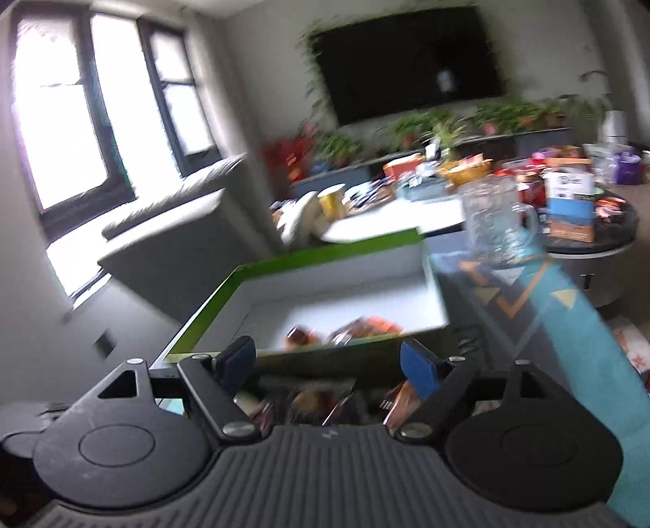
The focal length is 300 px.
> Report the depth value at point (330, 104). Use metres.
2.331 metres
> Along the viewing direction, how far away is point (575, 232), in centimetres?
60.7 centimetres
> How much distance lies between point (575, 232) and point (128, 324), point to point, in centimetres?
168.7 centimetres
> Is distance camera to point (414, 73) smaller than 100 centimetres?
no
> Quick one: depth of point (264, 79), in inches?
90.0 inches
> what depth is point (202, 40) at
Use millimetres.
1825 millimetres
